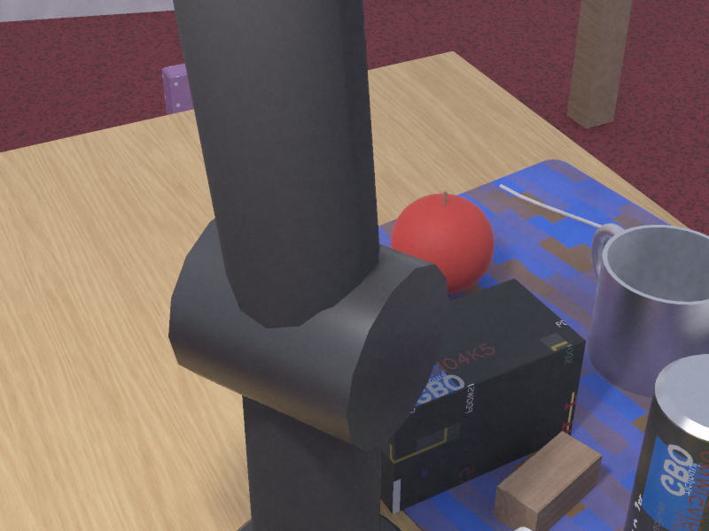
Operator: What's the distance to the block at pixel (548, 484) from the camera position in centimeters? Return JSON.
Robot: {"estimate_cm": 63.0}
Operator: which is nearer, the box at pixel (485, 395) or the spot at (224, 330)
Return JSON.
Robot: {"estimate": "spot at (224, 330)"}
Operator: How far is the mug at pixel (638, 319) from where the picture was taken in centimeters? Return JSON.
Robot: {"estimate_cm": 69.9}
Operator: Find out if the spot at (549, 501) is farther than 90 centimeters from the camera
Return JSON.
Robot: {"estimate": false}
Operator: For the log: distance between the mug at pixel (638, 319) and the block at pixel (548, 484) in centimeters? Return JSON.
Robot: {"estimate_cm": 13.2}
